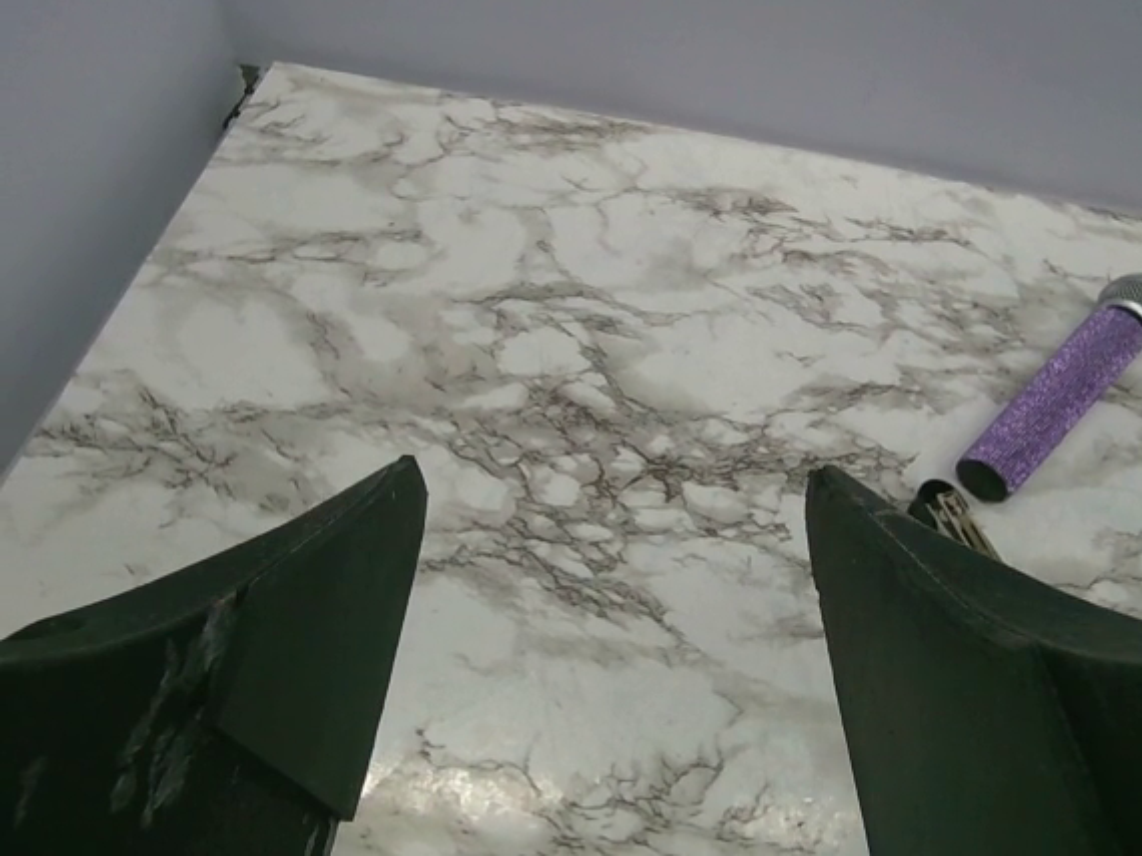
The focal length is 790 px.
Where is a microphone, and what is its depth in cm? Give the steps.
Location: (1132, 313)
Edges: (1044, 365), (1089, 407)
Span in pixels = √((1089 - 1044)² + (407 - 365)²) = 62 px
Physical span ≈ 3.9 cm
Distance = focal length · physical span / span in pixels = 790 · 3.9 / 62 = 49.7 cm
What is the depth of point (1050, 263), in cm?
62.5
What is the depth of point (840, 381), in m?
0.528
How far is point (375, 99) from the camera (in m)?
0.629
